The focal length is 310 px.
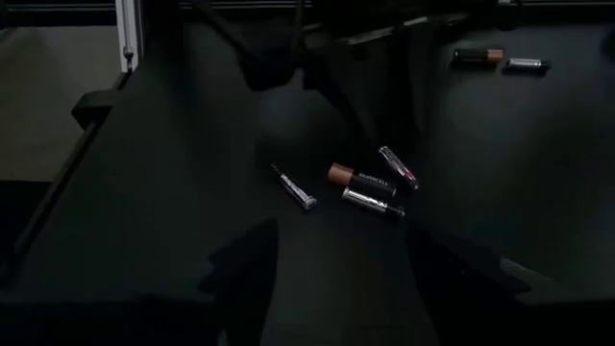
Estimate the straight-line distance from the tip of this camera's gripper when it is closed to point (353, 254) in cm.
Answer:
10.0

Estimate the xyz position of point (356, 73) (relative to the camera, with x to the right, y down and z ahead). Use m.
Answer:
(0.031, -0.069, 0.212)

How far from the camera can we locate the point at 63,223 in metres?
0.21

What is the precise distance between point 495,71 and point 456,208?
19.3cm

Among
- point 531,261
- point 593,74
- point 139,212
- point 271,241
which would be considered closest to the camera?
point 271,241

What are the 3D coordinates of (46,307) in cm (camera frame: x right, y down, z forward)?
(-3.0, 1.5, 3.5)

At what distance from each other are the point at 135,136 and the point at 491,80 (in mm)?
348

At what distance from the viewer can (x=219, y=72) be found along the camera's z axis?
32.9 cm

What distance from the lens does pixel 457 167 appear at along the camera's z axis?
24.7 cm

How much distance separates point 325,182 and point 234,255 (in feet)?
0.55

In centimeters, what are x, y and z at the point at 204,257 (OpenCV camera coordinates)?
(-6.9, 5.3, 20.1)

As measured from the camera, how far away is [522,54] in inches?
13.85

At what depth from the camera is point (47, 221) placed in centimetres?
21.7

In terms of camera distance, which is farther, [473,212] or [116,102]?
[116,102]

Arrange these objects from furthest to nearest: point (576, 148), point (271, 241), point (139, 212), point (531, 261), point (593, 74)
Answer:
point (593, 74) > point (576, 148) > point (139, 212) > point (531, 261) > point (271, 241)

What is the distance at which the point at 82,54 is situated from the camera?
0.36 m

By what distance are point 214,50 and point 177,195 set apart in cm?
20.2

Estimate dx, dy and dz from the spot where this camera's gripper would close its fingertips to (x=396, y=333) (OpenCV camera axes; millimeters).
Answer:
(37, 69, 64)

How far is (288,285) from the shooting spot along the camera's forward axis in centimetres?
18.9

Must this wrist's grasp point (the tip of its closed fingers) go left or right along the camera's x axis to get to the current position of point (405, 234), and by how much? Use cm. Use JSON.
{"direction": "right", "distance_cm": 5.4}

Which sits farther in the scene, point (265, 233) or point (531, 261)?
point (531, 261)

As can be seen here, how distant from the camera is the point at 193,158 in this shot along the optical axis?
254 mm

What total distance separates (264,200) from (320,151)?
2.51 inches

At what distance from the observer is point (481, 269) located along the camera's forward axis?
0.07 meters

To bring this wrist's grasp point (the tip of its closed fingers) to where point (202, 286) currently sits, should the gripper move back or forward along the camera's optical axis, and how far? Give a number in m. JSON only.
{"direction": "back", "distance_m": 0.049}

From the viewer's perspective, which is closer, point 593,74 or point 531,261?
point 531,261

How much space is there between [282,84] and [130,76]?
0.19 metres
